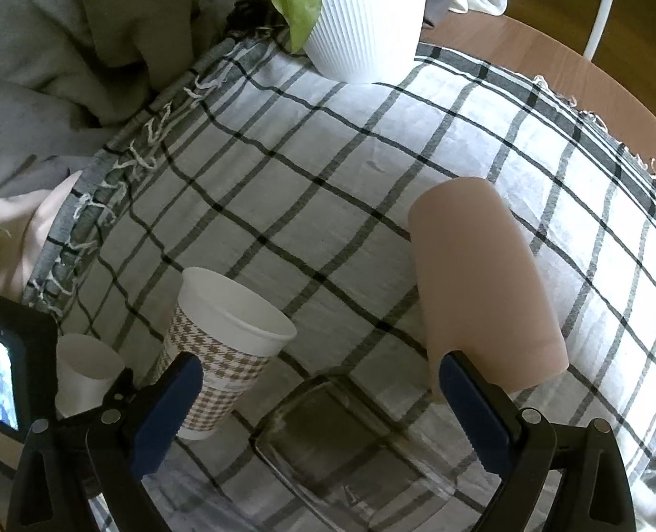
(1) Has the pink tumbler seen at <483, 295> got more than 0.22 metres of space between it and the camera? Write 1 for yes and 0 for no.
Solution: 0
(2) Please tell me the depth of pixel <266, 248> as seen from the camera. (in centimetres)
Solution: About 21.0 centimetres.
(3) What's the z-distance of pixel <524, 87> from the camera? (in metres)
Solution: About 0.199 metres.
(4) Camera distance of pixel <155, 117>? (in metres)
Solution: About 0.243 metres.
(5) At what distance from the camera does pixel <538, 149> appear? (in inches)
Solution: About 7.3 inches.
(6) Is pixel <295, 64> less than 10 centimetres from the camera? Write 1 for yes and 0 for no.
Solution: 0
